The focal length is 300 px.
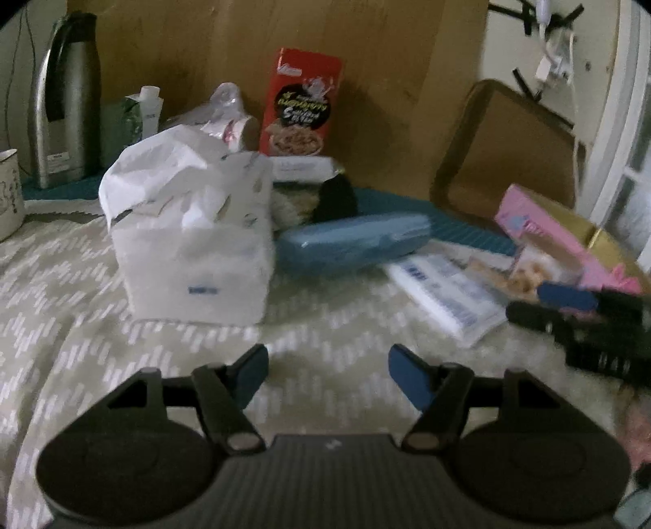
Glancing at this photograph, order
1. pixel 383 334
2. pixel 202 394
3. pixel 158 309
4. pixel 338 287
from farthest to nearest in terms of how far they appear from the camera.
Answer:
pixel 338 287
pixel 383 334
pixel 158 309
pixel 202 394

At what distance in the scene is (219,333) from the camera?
16.2 cm

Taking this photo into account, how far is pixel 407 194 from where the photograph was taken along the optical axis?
51.4 cm

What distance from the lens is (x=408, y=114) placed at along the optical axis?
1.424ft

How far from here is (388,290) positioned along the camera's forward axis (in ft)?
0.758

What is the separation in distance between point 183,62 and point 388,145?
1.204ft

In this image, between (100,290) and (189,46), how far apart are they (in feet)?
1.338

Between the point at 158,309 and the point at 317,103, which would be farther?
the point at 317,103

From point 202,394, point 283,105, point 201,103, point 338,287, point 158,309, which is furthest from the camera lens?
point 201,103

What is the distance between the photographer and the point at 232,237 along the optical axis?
14.3 centimetres

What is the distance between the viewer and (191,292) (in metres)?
0.149

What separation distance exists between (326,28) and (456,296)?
16.55 inches

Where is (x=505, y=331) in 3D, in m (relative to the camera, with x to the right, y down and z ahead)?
(0.143, 0.042, 0.219)

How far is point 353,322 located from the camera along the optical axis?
194 millimetres

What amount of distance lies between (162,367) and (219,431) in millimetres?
95

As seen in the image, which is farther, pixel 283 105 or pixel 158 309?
pixel 283 105

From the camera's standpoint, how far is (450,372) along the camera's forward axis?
0.321 feet

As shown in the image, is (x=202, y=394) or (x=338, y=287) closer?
(x=202, y=394)

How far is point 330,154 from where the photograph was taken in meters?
0.462

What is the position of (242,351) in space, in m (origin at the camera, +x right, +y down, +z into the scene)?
(-0.049, 0.039, 0.156)

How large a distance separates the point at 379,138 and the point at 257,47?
0.248 meters

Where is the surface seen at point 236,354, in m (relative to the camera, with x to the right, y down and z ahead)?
(-0.051, 0.040, 0.153)

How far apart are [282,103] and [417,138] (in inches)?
9.85
